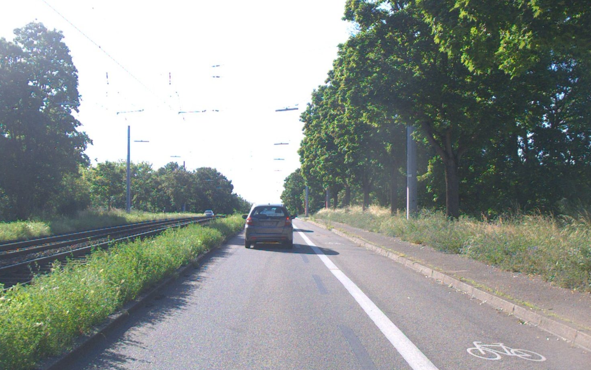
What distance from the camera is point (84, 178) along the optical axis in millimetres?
77140

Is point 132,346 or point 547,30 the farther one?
point 547,30

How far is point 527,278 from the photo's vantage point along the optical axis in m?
12.4

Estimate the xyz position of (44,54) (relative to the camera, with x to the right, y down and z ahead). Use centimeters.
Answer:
(-1745, -860, 4515)

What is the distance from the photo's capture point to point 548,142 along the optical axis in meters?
30.6

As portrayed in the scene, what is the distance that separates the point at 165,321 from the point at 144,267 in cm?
193

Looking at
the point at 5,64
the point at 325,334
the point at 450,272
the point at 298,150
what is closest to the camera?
the point at 325,334

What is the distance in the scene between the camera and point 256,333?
24.8 ft

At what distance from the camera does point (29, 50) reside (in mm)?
46859

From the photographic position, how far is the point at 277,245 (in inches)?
921

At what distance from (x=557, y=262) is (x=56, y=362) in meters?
9.71

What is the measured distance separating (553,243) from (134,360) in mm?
10792

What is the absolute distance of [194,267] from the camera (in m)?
15.2

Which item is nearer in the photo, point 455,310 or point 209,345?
point 209,345

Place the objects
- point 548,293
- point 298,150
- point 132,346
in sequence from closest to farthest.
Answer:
point 132,346 → point 548,293 → point 298,150

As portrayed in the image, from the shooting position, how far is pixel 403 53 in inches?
883

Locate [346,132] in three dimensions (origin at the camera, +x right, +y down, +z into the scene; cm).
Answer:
(292, -284, 3699)

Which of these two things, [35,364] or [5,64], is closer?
[35,364]

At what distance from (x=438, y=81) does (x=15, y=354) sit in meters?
18.3

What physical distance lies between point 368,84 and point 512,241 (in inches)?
411

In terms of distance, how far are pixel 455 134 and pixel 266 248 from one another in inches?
324

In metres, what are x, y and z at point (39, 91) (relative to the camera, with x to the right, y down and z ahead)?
(-16.92, -5.88, 42.88)

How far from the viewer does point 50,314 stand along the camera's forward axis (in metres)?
6.23
